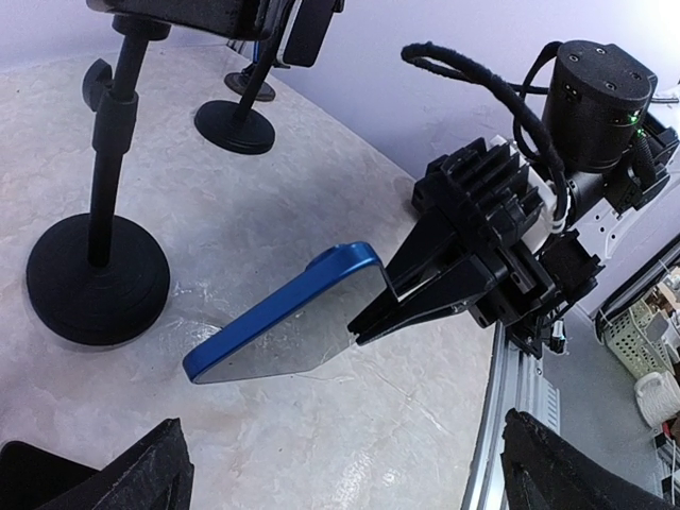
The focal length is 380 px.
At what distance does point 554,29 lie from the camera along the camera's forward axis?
1.634 feet

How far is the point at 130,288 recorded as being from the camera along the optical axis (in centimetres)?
23.1

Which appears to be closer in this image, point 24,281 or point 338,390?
point 24,281

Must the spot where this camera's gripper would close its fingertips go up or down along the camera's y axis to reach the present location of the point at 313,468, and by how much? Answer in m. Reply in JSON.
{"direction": "down", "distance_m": 0.096}

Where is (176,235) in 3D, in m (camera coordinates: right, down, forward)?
(-0.144, -0.018, 0.307)

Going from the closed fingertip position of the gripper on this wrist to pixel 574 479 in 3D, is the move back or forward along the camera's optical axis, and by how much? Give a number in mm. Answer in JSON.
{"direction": "back", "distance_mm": 37}

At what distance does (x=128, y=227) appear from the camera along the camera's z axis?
26.1cm

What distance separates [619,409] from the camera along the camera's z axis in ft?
1.680

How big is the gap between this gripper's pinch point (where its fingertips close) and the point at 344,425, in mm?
190

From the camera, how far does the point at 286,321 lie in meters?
0.104

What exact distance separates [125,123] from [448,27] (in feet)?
2.047

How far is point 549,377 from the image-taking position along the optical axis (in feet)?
1.493

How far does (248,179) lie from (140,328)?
0.232 meters

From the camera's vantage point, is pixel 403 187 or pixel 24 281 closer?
pixel 24 281

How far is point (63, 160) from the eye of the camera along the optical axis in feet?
0.936

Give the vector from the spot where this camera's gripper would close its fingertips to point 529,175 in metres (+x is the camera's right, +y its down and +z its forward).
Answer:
(0.070, -0.081, 0.034)

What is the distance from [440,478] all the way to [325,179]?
38.6 centimetres

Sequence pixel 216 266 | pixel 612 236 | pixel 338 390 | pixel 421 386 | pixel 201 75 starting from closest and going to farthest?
1. pixel 338 390
2. pixel 216 266
3. pixel 421 386
4. pixel 612 236
5. pixel 201 75

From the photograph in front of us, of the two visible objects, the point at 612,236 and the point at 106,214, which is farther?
the point at 612,236

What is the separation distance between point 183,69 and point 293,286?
1.891 ft

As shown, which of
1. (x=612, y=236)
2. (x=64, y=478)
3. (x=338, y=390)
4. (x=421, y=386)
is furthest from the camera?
(x=612, y=236)

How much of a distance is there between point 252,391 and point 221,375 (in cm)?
14.9

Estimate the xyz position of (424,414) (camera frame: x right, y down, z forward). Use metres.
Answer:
(0.075, 0.143, 0.312)

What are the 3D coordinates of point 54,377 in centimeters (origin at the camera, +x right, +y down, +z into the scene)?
(-17.8, 7.6, 17.7)

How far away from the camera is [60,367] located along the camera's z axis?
18.3 centimetres

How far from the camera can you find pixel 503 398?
0.380 metres

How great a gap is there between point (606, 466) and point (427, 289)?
0.481 m
